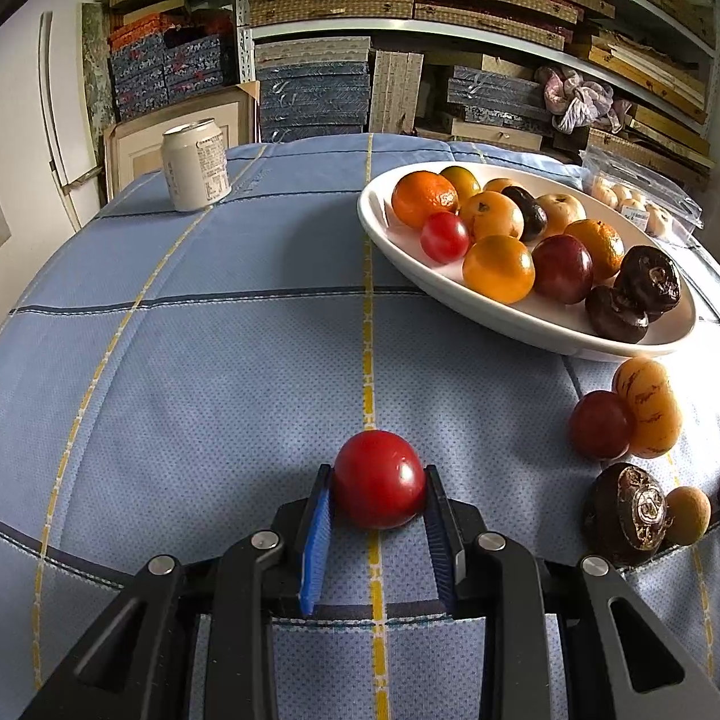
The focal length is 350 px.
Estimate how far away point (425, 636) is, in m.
0.096
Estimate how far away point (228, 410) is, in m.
0.146
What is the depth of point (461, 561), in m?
0.074
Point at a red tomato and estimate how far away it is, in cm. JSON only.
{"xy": [445, 234], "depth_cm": 18.9}
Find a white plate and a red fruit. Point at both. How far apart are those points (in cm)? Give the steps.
White plate: at (536, 321), depth ≈ 13.4 cm
Red fruit: at (379, 475), depth ≈ 10.4 cm
Offset across the image ≈ 8.5 cm
Depth offset = 13.4 − 10.4 = 3.0 cm
Distance = √(offset across the image² + depth offset²) = √(8.5² + 3.0²) = 9.0 cm
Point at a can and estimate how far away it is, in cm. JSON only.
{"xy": [193, 150], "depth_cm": 22.9}
